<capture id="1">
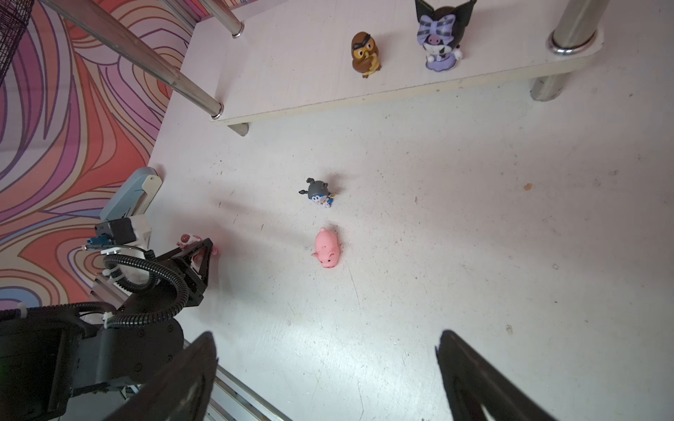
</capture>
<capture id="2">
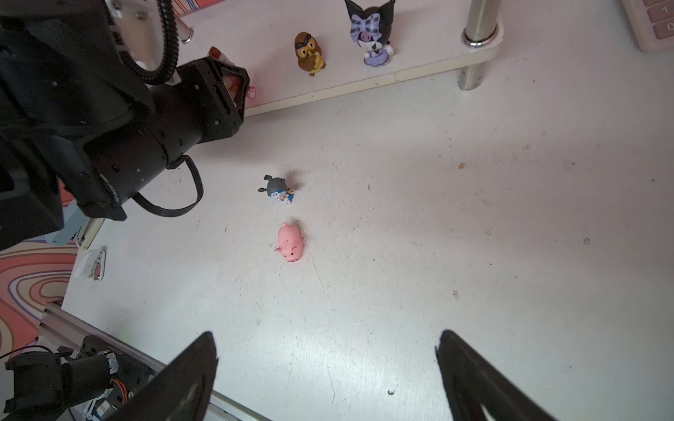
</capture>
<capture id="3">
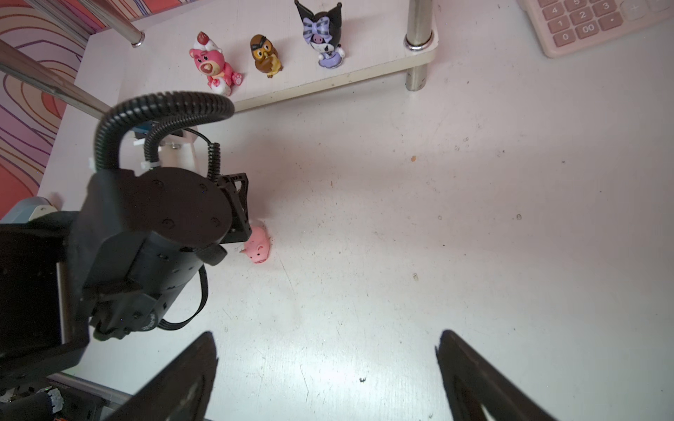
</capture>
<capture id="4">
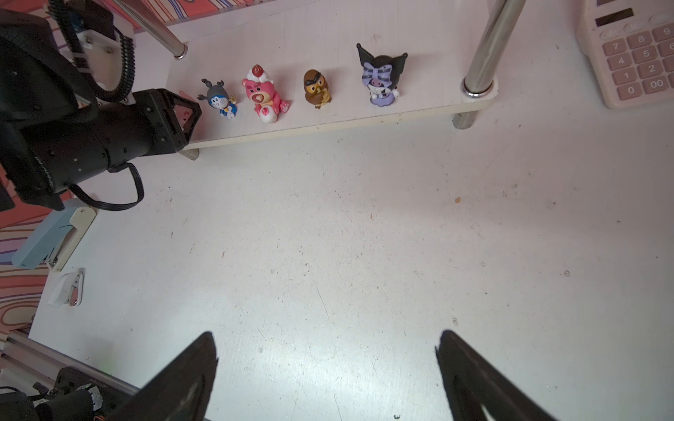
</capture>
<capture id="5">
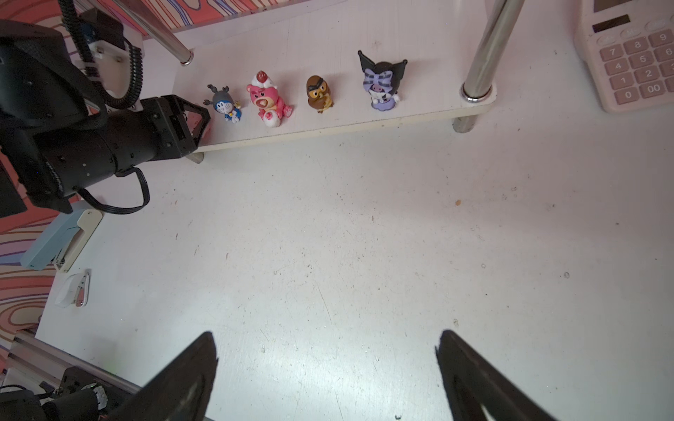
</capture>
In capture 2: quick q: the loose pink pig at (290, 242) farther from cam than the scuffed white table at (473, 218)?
Yes
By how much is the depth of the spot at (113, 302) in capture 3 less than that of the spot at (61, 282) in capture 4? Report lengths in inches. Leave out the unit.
11.6
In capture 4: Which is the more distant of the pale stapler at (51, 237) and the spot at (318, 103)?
pale stapler at (51, 237)
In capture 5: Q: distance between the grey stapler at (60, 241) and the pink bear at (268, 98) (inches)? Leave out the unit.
20.9
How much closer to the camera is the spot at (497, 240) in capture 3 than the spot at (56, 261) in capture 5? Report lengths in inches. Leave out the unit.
9.4
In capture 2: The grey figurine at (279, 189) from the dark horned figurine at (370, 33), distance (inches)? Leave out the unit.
7.9
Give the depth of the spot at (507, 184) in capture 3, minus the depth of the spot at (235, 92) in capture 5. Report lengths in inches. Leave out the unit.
-4.8
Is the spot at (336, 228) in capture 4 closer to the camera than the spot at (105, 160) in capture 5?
No
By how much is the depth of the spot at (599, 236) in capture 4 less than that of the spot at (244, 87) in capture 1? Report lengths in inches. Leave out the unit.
5.9
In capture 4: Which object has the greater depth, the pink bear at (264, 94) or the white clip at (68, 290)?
white clip
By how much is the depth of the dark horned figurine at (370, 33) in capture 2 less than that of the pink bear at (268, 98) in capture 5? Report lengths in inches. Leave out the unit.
3.1
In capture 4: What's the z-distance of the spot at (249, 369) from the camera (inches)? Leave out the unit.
13.3
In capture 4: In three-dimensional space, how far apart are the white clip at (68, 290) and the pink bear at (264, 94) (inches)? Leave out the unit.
20.5
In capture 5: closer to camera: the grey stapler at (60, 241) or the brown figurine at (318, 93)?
brown figurine
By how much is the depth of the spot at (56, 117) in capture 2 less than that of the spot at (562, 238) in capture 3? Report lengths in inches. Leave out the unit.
4.1
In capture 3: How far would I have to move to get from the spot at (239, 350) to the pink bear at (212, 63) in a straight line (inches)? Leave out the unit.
13.8
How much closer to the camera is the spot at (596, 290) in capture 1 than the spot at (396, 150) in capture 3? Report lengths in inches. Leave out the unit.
4.1
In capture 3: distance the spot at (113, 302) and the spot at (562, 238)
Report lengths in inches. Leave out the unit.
15.6
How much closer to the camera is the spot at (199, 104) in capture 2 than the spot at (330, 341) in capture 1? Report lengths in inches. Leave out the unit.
3.1
